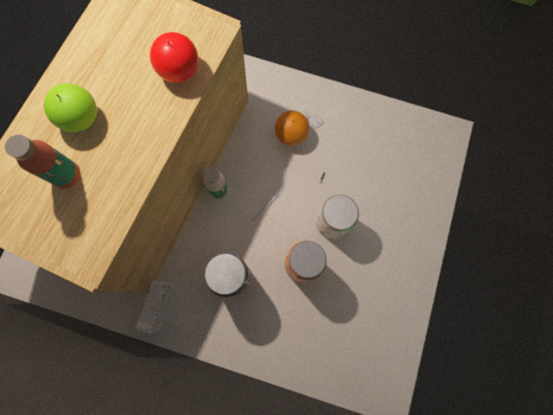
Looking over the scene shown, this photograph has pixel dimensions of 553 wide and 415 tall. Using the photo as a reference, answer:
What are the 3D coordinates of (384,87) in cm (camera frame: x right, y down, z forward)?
(51.8, -57.2, 189.0)

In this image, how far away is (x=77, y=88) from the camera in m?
0.58

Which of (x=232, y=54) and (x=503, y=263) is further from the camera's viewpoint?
(x=503, y=263)

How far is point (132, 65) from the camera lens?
0.65 metres

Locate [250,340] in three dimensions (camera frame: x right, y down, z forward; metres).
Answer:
(-0.055, 0.275, 0.821)

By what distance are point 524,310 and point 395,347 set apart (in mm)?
1189

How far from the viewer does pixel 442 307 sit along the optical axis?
167.8 centimetres

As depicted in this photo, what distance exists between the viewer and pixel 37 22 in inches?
75.78

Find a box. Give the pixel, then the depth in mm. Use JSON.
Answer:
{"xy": [155, 307], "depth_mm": 763}

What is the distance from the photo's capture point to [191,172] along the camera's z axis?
0.76m

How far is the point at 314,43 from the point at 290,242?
1388 mm

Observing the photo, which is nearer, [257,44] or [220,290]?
[220,290]

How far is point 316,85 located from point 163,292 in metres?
0.58

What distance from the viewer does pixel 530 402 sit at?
160.6 centimetres

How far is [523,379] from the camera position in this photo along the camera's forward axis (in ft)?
5.33

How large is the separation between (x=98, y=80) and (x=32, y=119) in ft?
0.39

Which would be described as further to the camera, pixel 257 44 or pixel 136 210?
pixel 257 44

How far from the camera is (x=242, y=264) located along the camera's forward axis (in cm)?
70.5
